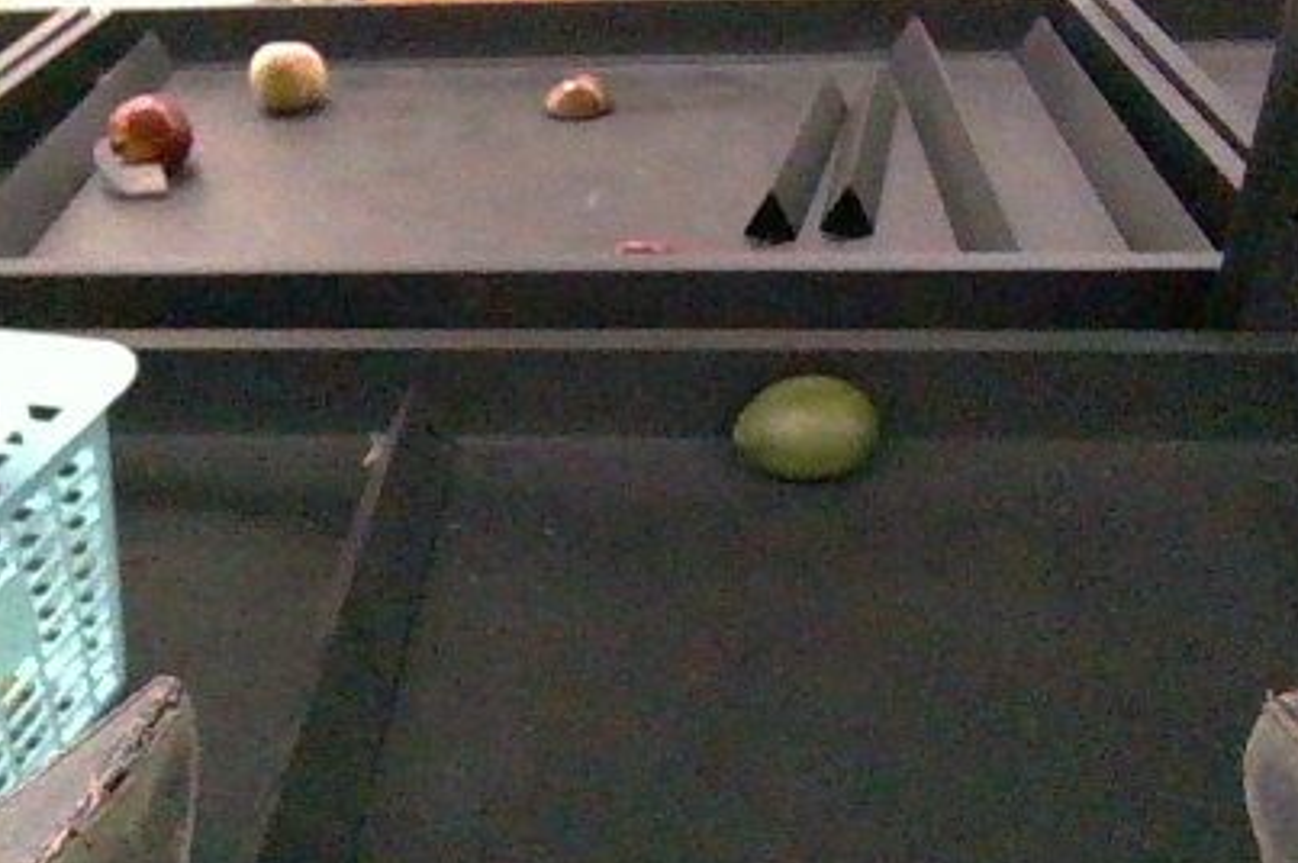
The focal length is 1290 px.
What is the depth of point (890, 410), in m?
0.859
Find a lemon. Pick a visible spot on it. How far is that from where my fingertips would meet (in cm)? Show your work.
Where the fingertips would meet: pixel (717, 735), depth ≈ 10.0 cm
Lemon: pixel (813, 429), depth ≈ 81.0 cm
Ahead = object depth − fingertip depth = 81.0 − 10.0 = 71.0 cm
Right of the fingertips ≈ 11.6 cm
Down from the fingertips ≈ -3.3 cm
Total distance = √(ahead² + right² + down²) = √(71.0² + 11.6² + (-3.3)²) = 72.0 cm
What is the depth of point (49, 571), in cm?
53.0
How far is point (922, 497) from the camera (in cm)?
81.5
